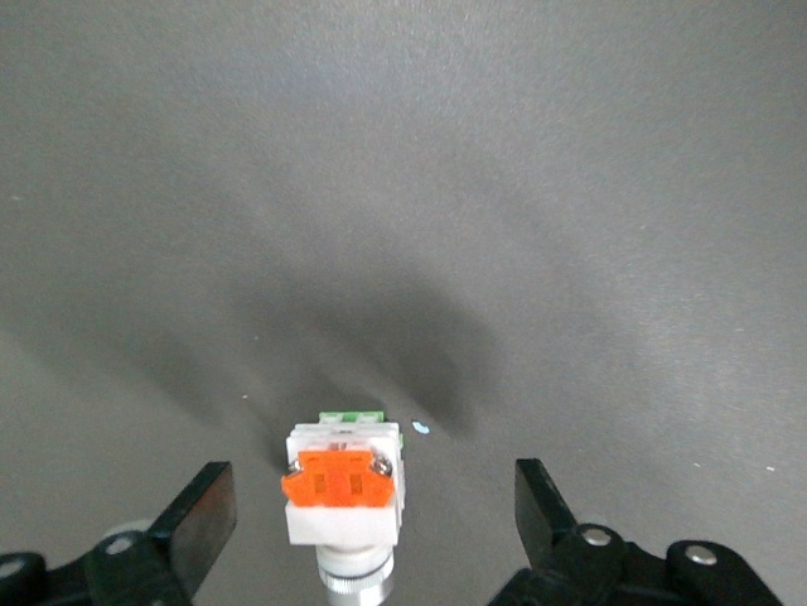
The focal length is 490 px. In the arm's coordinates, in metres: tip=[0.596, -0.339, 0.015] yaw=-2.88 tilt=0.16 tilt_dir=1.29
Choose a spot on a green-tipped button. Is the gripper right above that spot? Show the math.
Green-tipped button: at (343, 486)
Spot straight below the gripper: (376, 493)
Gap right in the image ≈ -0.009 m
Gap up in the image ≈ 0.009 m
Image right, in the arm's axes = (cos(yaw), sin(yaw)) = (cos(-2.88), sin(-2.88)) = (-0.966, -0.259)
Image up, in the arm's axes = (-sin(yaw), cos(yaw)) = (0.259, -0.966)
Move = gap right * image right + gap up * image up = -0.009 * (-0.966, -0.259) + 0.009 * (0.259, -0.966) = (0.011, -0.006) m
Target = tip + move = (0.596, -0.339) + (0.011, -0.006) = (0.607, -0.345) m
Distance to move = sqrt(0.011^2 + (-0.006)^2) = 0.013 m
Lined up (within 0.02 m)? 0.013 < 0.02, so yes
